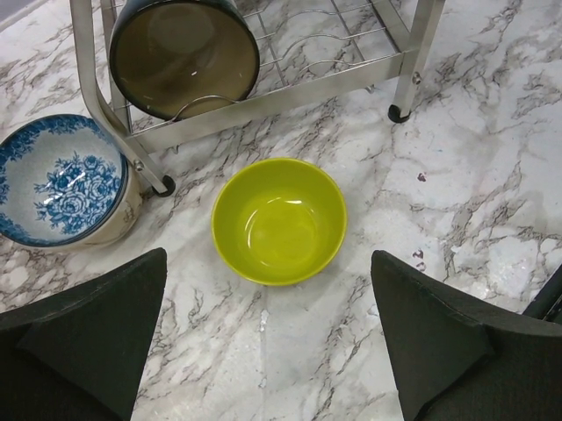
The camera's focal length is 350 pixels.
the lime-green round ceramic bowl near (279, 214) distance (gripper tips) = 18.4 centimetres.
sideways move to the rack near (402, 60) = Right: 11.6 centimetres.
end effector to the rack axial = 22.8 centimetres.
